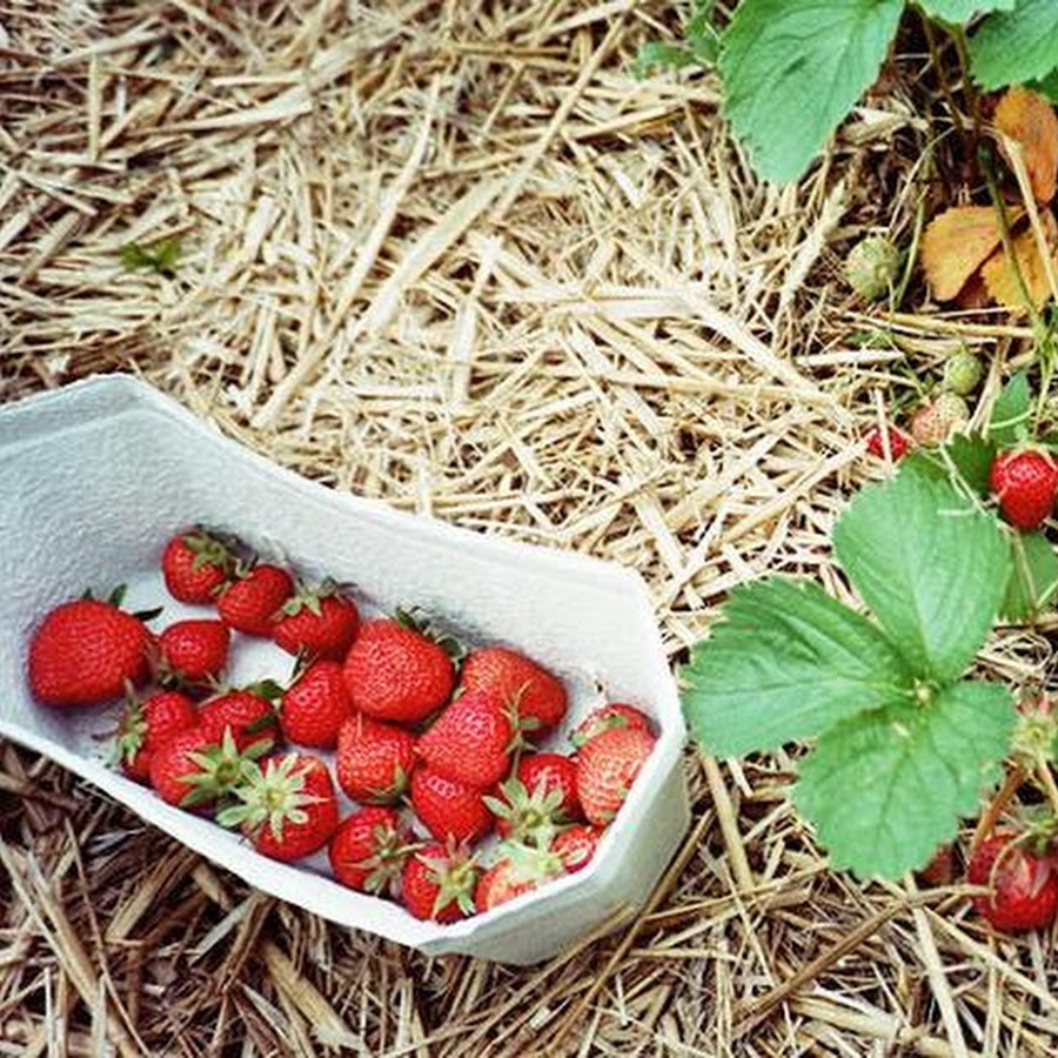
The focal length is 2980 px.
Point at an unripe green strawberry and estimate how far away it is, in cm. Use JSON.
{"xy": [872, 267], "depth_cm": 97.6}
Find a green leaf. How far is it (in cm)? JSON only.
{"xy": [787, 669], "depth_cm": 84.0}
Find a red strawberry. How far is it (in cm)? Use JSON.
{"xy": [87, 654], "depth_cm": 98.0}
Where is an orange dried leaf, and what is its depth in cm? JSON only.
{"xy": [957, 247], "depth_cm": 97.7}
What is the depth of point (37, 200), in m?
1.069
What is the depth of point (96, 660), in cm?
98.0
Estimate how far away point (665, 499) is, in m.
0.970
